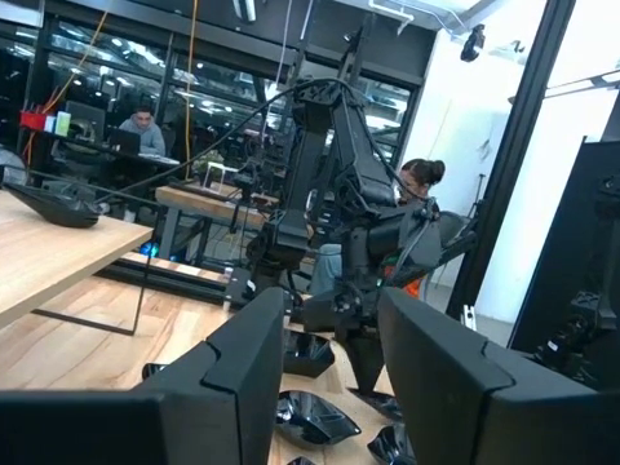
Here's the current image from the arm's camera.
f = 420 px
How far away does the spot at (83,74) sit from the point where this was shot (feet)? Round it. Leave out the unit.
12
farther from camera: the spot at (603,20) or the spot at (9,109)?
spot at (9,109)
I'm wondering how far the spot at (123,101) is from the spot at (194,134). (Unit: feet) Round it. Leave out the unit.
2
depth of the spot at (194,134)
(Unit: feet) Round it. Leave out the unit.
12
